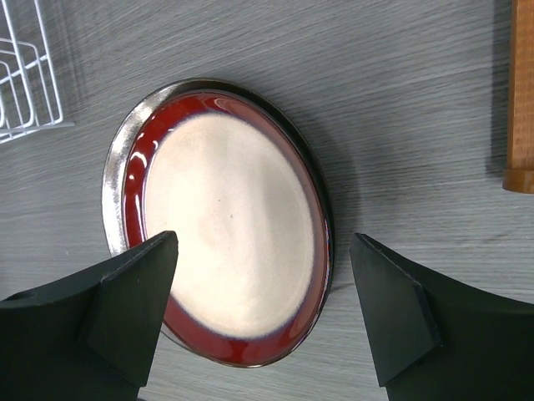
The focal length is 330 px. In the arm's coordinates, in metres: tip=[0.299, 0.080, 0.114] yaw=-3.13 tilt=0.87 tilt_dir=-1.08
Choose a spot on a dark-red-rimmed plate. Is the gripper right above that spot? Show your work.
Dark-red-rimmed plate: at (173, 106)
Spot straight below the gripper: (308, 219)
Gap right in the image ≈ -0.107 m
Gap up in the image ≈ 0.074 m
Image right, in the arm's axes = (cos(yaw), sin(yaw)) = (cos(-3.13), sin(-3.13)) = (-1.000, -0.012)
Image up, in the arm's axes = (-sin(yaw), cos(yaw)) = (0.012, -1.000)
Move = gap right · image right + gap up · image up = -0.107 · (-1.000, -0.012) + 0.074 · (0.012, -1.000) = (0.108, -0.073) m
Target = tip + move = (0.299, 0.080) + (0.108, -0.073) = (0.407, 0.007) m
Length of the move = √(0.108² + (-0.073)²) = 0.130 m
Lined up (within 0.02 m)? 0.130 ≥ 0.02, so no
